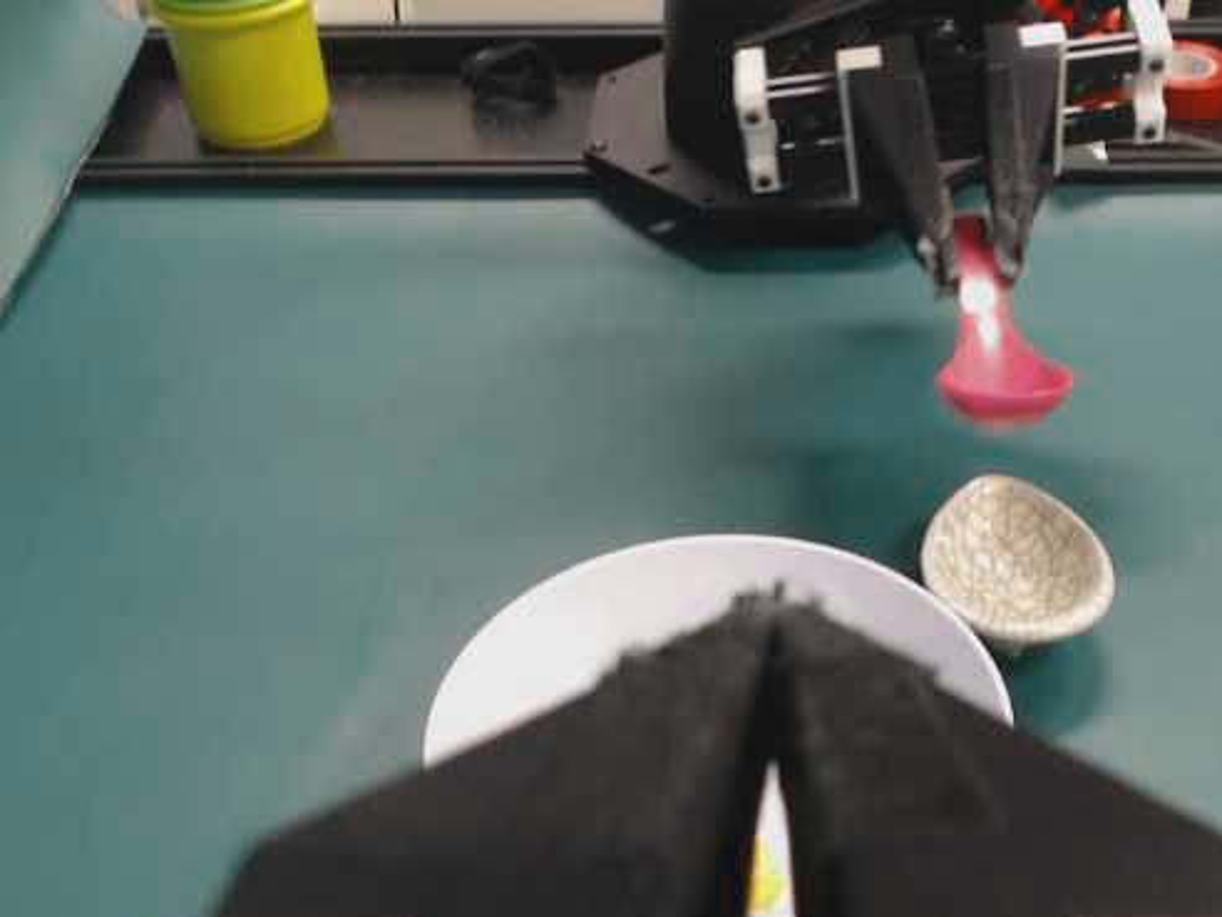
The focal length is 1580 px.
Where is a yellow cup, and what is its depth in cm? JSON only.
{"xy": [244, 63], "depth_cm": 71.0}
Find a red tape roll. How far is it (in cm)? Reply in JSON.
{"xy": [1210, 75], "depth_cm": 76.3}
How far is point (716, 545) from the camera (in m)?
0.460
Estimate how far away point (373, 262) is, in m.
0.660
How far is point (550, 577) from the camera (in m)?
0.504
